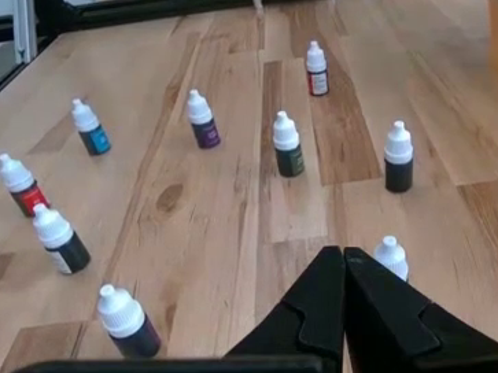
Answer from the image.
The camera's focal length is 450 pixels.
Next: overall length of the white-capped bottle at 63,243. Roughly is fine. The estimated length of the white-capped bottle at 63,243 is 5 cm.
